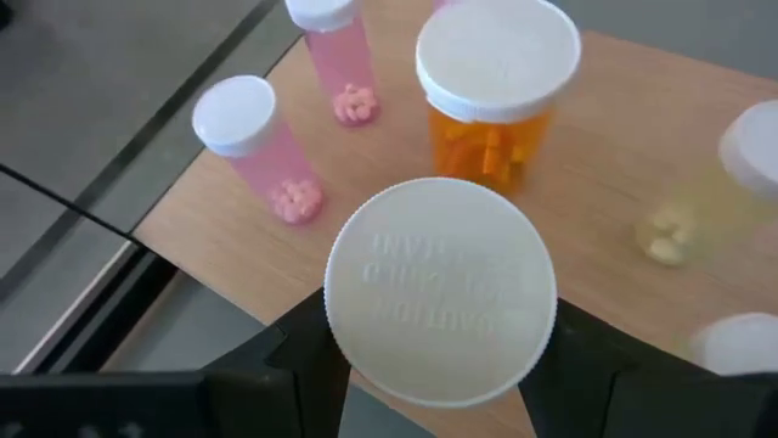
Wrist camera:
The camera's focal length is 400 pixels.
Q: Cutting away the image from the top down, is the white cap located at (441,284) gone before the small pink bottle located at (238,123)?
A: no
Q: Does the small pink bottle located at (238,123) lie within pixel columns width / 2 to width?
A: no
Q: From the camera's view, does putting your hand on the right side of the small pink bottle located at (238,123) and pushing move the small pink bottle located at (238,123) toward the white cap located at (441,284)?
A: no
